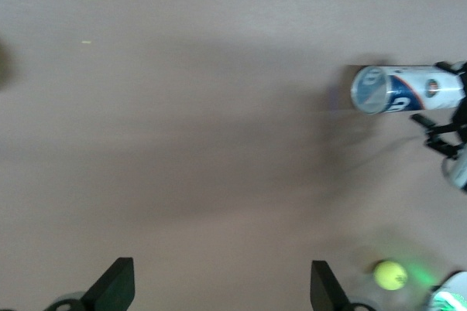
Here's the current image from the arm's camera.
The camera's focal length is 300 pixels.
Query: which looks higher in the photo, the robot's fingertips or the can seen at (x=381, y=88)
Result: In the photo, the can seen at (x=381, y=88) appears higher than the robot's fingertips.
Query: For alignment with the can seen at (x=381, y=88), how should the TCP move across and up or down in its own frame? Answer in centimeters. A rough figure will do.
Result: Move the gripper 22 cm to the right and 15 cm up.
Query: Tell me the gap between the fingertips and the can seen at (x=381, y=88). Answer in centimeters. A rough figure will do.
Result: Looks like 39 cm.
